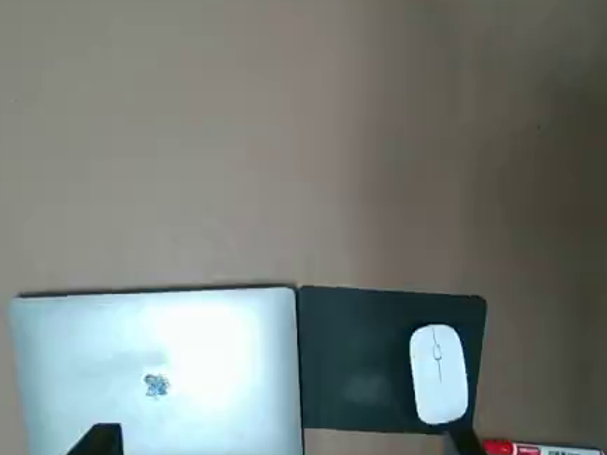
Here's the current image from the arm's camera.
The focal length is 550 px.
What's the depth of the point at (316, 195) in this frame, in centimeters? Tell me briefly. -> 57.7 centimeters.
Find the distance between the point at (374, 360) and the camera. (Unit: centimeters) Tell me briefly. -> Around 59.0 centimeters.
Length of the straight line joining the point at (42, 107) and the silver-grey laptop near (157, 380), in centimeters? Tell me briefly. -> Just about 31.0 centimeters.
What distance is the point at (219, 416) from the camera at, in centimeters? Tell me briefly. -> About 58.9 centimeters.
